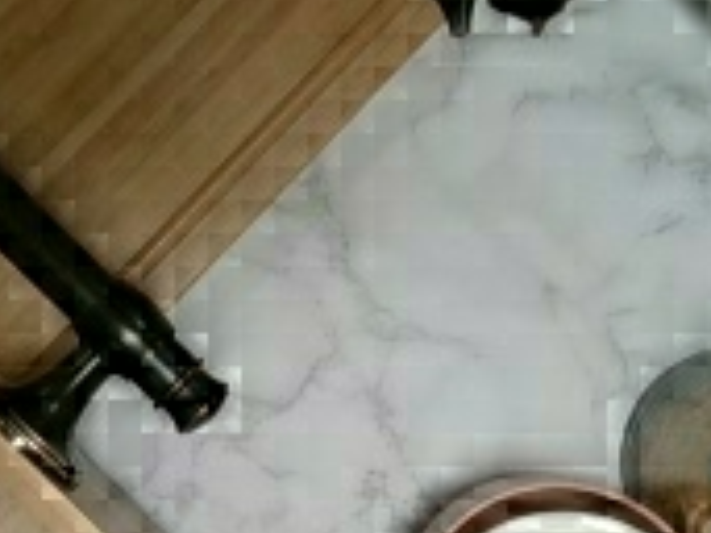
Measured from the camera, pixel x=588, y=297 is 54.2 cm away.
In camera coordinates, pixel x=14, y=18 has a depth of 50.4 cm.
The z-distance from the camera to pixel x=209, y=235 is 51.3 cm.
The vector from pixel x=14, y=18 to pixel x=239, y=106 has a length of 9.6 cm.
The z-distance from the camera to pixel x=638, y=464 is 53.7 cm.
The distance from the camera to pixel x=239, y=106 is 51.4 cm.
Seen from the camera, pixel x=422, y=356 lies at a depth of 53.4 cm.
